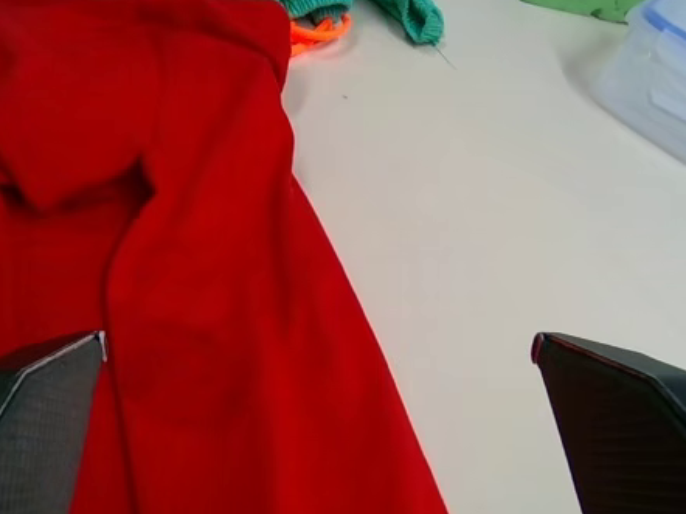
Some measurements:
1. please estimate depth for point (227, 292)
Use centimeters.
21.5 centimeters
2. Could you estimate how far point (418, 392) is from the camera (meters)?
0.223 meters
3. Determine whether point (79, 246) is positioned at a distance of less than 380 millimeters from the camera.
yes
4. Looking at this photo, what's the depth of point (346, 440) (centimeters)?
19.1 centimeters
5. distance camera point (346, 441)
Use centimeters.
19.0 centimeters
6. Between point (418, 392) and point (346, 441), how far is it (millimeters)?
42 millimeters
